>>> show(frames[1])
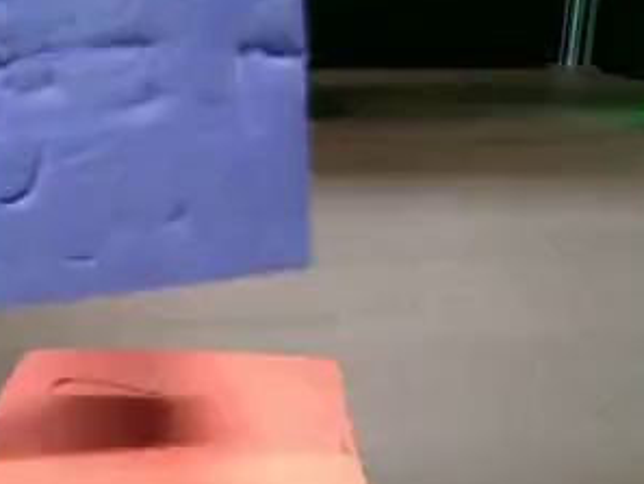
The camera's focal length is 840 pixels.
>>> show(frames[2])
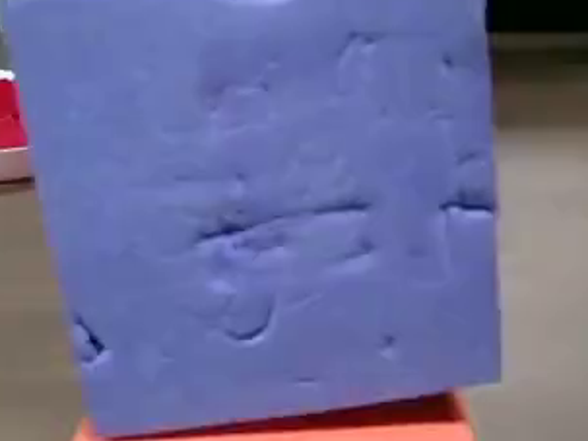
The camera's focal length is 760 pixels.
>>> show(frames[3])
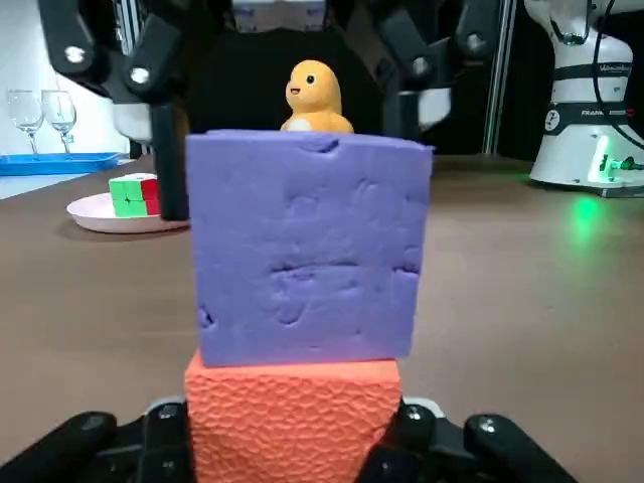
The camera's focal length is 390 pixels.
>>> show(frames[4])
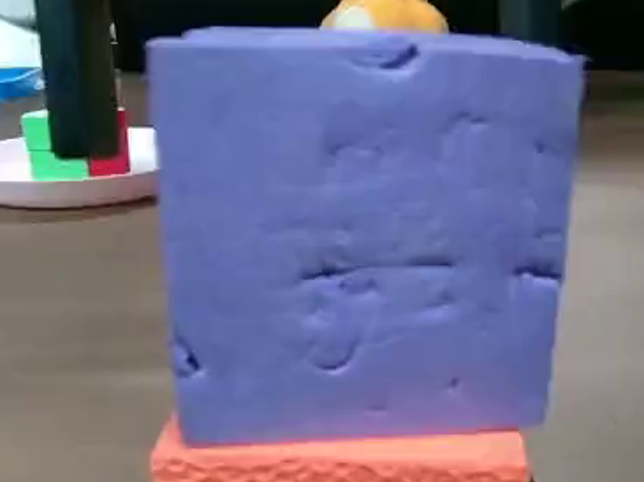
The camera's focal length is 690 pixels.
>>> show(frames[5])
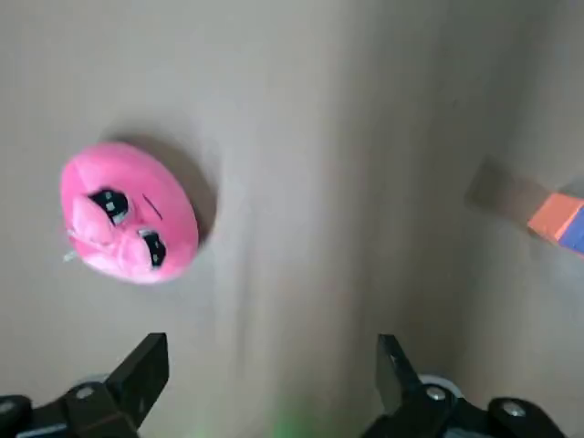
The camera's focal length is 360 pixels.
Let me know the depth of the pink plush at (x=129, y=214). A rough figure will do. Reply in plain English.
380 mm from the camera.
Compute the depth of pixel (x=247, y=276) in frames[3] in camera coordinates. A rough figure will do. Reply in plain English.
92 mm, roughly.
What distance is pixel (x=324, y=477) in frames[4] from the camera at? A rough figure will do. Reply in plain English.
Maybe 100 mm.
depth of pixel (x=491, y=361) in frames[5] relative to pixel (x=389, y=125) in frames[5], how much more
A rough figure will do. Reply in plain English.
111 mm.
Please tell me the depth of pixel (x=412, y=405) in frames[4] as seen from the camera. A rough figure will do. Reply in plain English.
Estimated at 100 mm.
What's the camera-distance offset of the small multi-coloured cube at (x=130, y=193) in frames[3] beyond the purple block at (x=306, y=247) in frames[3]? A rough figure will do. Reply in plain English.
Around 373 mm deeper.
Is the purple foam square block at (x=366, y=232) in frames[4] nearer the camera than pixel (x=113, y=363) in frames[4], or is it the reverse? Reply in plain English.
That would be the purple foam square block at (x=366, y=232) in frames[4].
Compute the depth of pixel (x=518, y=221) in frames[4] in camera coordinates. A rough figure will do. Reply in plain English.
92 mm from the camera.
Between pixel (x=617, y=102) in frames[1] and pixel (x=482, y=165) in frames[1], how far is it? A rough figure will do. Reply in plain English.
Approximately 443 mm.
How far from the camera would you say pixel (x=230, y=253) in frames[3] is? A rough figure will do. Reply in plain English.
Somewhere near 90 mm.
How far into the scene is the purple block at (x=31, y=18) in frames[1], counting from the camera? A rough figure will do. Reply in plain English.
That's 83 mm.
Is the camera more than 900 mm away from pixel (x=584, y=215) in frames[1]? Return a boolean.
false
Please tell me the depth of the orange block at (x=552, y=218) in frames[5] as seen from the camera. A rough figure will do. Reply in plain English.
504 mm from the camera.
